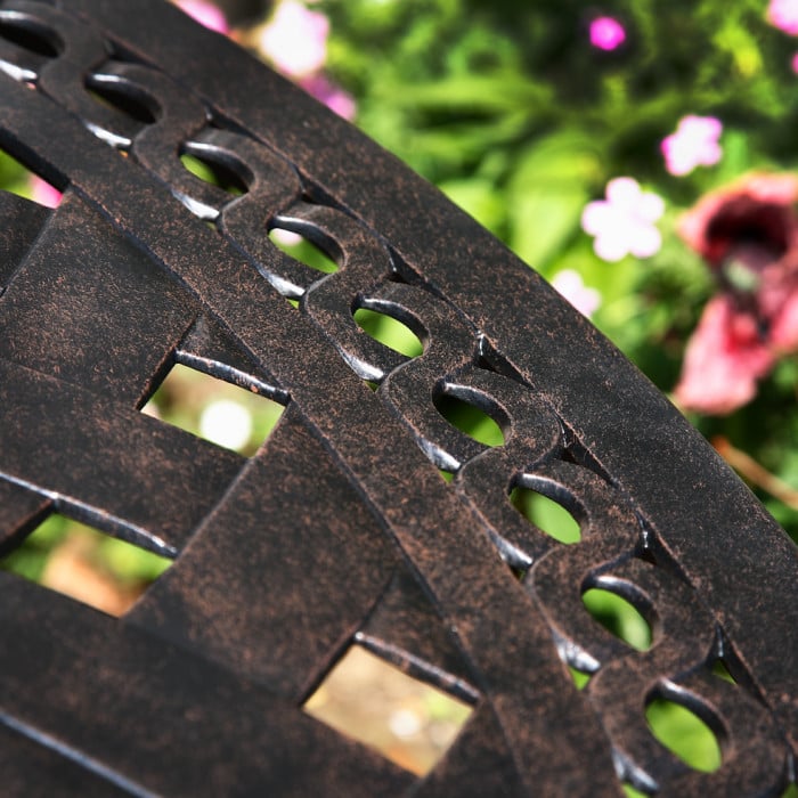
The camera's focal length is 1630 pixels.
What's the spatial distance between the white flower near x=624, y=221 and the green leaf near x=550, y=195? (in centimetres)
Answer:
roughly 12.0 centimetres
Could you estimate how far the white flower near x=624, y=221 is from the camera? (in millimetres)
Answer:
The white flower near x=624, y=221 sits about 557 millimetres away.
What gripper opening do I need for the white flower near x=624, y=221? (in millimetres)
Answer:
Roughly 28 millimetres.
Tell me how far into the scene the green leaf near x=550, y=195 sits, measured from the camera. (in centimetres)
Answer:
The green leaf near x=550, y=195 sits about 67.4 centimetres away.
